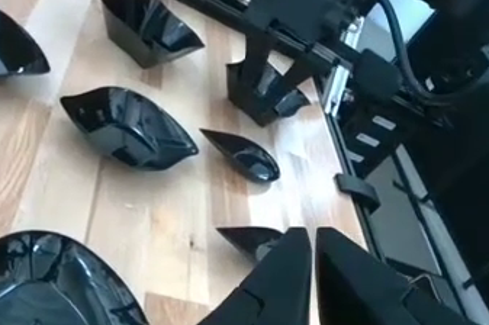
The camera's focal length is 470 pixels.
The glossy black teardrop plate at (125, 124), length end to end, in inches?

4.0 in

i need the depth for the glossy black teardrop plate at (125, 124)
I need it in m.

0.360 m

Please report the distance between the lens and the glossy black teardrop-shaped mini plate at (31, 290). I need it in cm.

24.5 cm

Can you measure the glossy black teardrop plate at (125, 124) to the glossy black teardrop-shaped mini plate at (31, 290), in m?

0.152 m

